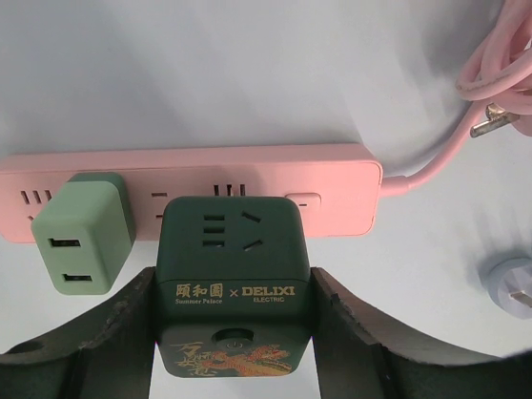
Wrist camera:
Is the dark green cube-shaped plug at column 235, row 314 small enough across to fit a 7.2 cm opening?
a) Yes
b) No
a
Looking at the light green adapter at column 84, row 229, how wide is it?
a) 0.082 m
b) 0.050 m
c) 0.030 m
b
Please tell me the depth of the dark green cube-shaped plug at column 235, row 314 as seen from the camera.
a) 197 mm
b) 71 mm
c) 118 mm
c
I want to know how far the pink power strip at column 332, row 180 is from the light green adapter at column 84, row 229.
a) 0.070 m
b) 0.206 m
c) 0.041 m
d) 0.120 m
d
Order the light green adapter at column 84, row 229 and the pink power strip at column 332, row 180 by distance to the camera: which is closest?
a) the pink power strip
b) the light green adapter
b
